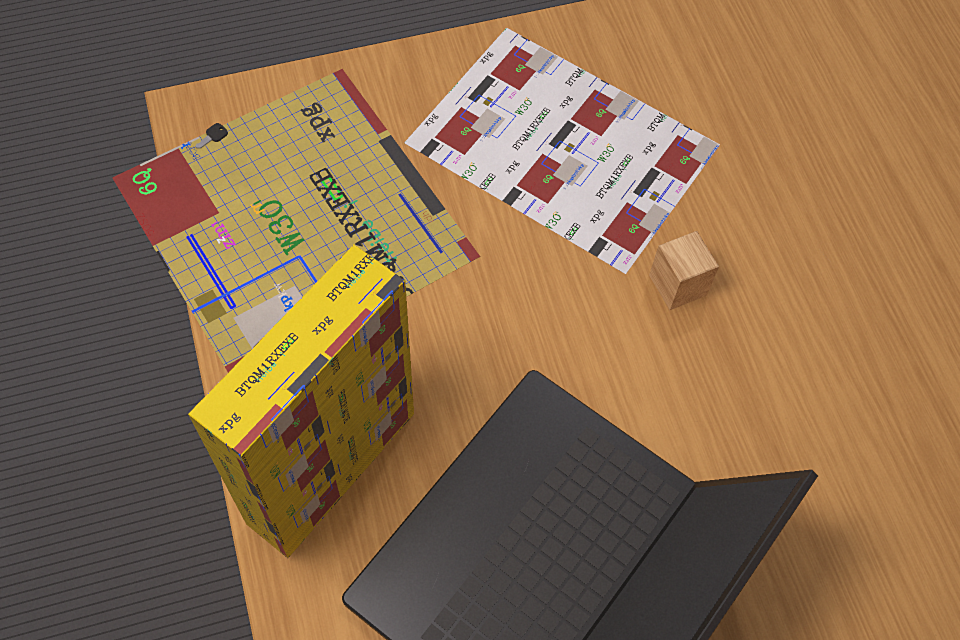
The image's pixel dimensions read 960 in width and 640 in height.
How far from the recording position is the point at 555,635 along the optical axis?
1.049 m

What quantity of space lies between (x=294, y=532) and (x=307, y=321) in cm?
25.8

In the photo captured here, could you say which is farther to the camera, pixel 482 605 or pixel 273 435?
pixel 482 605

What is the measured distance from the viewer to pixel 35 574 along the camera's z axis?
1701mm

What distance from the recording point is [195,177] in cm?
128.1

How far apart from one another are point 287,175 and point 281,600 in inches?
18.77

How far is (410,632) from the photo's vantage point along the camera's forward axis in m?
1.048

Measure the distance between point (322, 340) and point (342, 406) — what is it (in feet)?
0.318

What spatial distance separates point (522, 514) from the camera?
110.1 cm

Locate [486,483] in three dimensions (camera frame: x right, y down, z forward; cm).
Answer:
(0.6, 15.9, 111.4)

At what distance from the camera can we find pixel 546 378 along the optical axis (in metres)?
1.167

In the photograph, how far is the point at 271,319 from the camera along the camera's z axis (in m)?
1.202

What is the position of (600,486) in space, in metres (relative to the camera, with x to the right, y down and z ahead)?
(0.117, 0.162, 1.115)

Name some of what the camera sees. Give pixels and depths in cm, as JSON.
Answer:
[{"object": "block", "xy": [683, 270], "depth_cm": 116.8}, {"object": "key", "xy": [213, 135], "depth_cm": 130.3}]

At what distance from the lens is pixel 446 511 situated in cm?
110.1

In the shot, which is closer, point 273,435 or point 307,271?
point 273,435

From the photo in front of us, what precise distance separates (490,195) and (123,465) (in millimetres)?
840

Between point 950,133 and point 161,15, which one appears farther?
point 161,15
